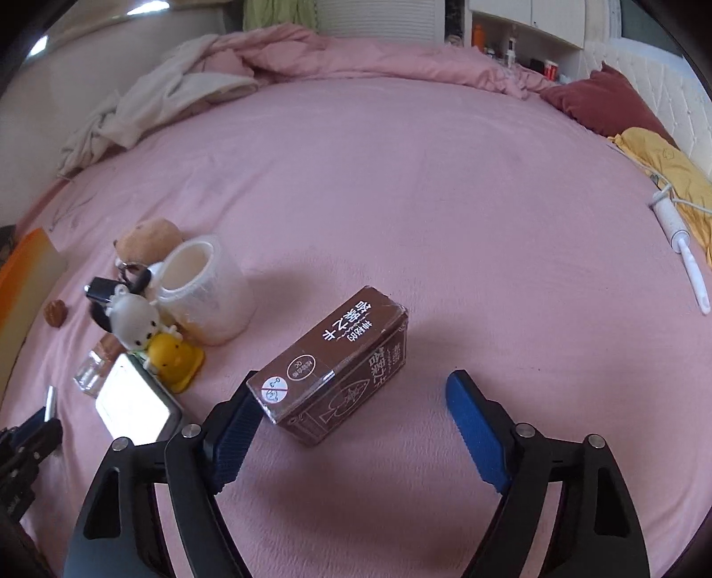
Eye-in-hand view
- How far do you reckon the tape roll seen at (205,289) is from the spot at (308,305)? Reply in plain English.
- The straight-line distance between the tape roll seen at (205,289) and the spot at (308,305) is 5.2 centimeters.
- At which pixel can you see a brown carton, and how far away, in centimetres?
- (331,364), 7.8 centimeters
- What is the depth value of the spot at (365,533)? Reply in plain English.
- The distance from the camera to the spot at (365,533) is 7.4 centimeters.
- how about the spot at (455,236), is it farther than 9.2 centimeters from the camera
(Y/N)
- Y
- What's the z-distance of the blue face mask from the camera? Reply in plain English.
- This photo doesn't show any blue face mask.
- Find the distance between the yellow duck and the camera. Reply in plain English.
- The camera sees the yellow duck at a depth of 10.5 centimeters.
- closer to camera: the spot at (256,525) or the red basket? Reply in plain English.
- No red basket in view, so I can't say.
